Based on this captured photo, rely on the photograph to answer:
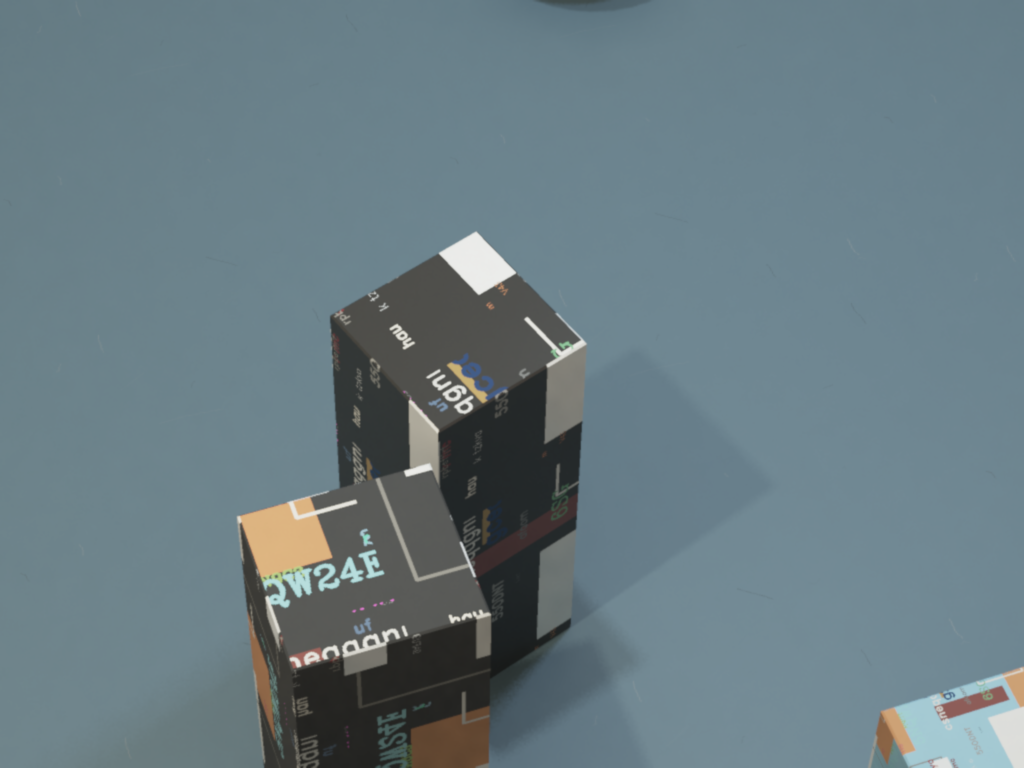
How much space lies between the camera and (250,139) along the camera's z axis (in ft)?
4.62

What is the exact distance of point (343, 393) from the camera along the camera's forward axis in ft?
3.68

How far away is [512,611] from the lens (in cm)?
119.8

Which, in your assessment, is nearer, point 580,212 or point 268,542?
point 268,542

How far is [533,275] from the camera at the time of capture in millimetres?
1361

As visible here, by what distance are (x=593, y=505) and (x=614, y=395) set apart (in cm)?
6.1

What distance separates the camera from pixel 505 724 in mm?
1216

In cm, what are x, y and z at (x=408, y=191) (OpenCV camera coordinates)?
(-4.9, -9.2, 139.0)

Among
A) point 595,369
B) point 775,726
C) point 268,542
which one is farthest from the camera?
point 595,369

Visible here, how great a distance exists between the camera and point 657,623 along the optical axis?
124.7 cm

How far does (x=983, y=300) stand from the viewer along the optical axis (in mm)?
1356

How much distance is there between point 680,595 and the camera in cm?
125.5

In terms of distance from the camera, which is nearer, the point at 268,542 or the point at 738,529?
the point at 268,542

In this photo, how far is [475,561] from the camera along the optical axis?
114.7cm

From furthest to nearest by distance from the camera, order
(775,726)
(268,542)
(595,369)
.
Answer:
(595,369) > (775,726) > (268,542)

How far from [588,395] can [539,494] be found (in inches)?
7.13

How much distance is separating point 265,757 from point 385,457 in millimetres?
138

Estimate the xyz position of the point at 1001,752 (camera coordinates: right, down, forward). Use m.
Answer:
(0.185, 0.139, 1.103)

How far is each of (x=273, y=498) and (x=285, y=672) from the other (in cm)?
27.1

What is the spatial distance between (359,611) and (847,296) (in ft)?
1.38

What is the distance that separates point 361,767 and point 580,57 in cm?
49.2

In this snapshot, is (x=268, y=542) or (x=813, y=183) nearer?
(x=268, y=542)

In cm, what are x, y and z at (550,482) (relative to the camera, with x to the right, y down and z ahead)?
(1.5, 3.9, 114.3)
